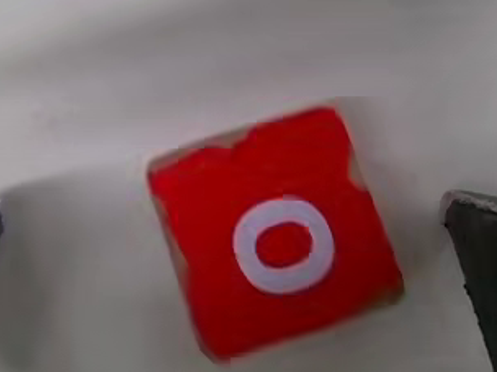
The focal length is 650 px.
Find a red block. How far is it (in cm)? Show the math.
Location: (282, 252)
Edge pixels: (241, 130), (308, 332)
Span in pixels = √((308 − 241)² + (332 − 130)²) = 213 px
Actual span ≈ 3.3 cm
Depth = focal length × actual span ÷ span in pixels = 650 × 3.3 ÷ 213 = 10.1 cm
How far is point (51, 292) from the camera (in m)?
0.10
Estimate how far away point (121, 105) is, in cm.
10.6
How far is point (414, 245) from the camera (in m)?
0.10
